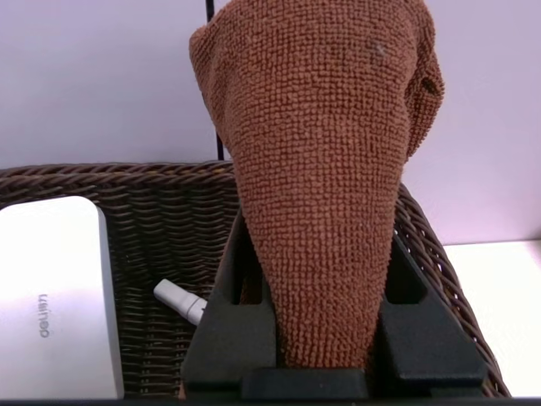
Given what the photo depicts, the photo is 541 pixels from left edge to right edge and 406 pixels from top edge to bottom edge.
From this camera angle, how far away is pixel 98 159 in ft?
0.75

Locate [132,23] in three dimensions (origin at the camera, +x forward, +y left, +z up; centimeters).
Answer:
(17.5, 6.6, 8.6)

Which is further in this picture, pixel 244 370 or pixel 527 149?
pixel 527 149

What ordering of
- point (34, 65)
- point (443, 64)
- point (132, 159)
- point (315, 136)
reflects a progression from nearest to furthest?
point (315, 136) → point (34, 65) → point (443, 64) → point (132, 159)

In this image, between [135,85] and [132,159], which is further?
[132,159]

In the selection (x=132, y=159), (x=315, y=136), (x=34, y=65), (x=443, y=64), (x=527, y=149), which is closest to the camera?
(x=315, y=136)

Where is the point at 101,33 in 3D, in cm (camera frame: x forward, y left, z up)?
(17.6, 8.2, 8.2)

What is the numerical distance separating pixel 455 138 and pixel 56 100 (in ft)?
0.81

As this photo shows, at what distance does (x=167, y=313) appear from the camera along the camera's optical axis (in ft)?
0.86

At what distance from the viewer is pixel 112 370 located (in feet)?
0.62

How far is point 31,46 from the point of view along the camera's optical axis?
178mm

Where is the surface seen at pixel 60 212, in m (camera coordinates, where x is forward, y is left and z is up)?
(0.207, 0.119, -0.006)

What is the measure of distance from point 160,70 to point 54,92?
0.06 metres

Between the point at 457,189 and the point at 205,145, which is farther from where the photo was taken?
the point at 457,189

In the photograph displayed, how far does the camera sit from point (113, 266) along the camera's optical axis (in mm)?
265

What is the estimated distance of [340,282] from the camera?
0.217 ft

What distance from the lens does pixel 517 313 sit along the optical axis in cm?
28.8

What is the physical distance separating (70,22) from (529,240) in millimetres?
403

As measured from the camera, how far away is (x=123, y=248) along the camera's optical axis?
0.26 metres

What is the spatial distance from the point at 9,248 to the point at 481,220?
0.34 metres

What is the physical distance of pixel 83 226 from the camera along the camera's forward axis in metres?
0.20

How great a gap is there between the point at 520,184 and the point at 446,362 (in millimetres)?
279

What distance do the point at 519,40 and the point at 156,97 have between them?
0.672 feet
